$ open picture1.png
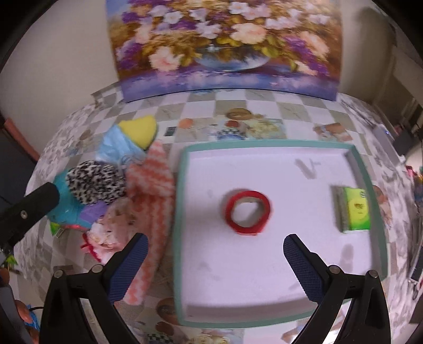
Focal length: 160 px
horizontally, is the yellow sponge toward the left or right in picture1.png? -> left
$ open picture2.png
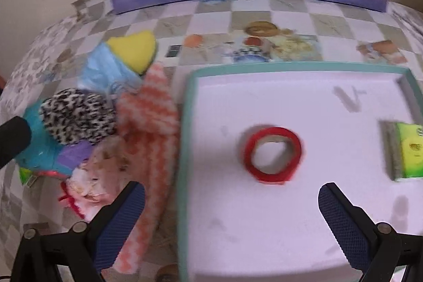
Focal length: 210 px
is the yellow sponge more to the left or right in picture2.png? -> left
